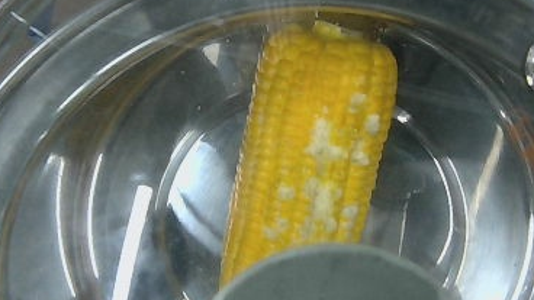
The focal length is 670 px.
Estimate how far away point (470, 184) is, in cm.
28.5
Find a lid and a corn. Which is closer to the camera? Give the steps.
Lid: pixel (157, 5), depth ≈ 19.5 cm
Corn: pixel (321, 106), depth ≈ 22.5 cm
Comparison: 19.5 < 22.5
Answer: lid
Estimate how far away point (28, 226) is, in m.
0.22
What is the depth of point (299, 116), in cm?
22.8
